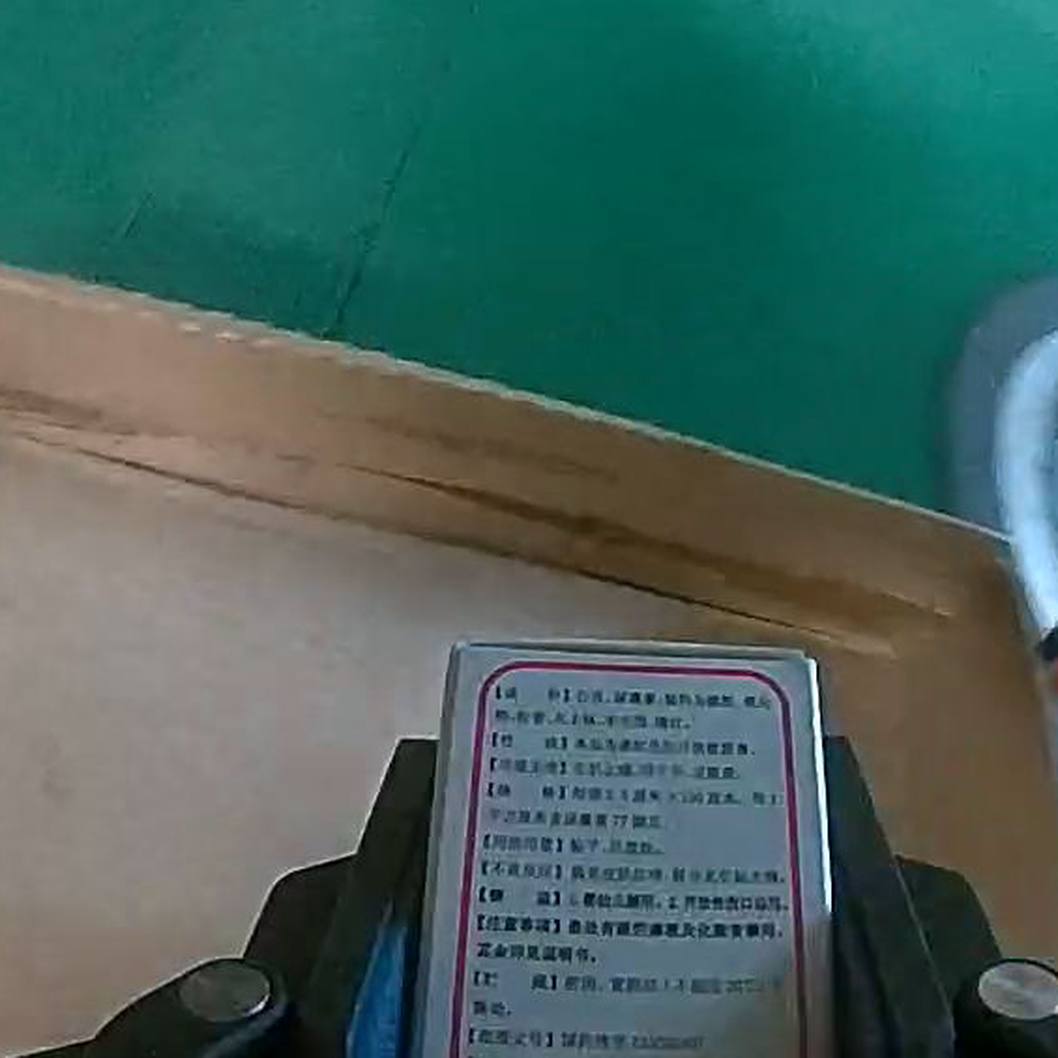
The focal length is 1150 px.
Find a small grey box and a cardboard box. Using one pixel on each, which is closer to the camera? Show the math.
Small grey box: pixel (630, 862), depth ≈ 9.4 cm
Cardboard box: pixel (79, 618), depth ≈ 15.9 cm
Comparison: 9.4 < 15.9
Answer: small grey box
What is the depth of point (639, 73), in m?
0.31
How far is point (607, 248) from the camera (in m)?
0.26
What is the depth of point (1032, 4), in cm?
46.6
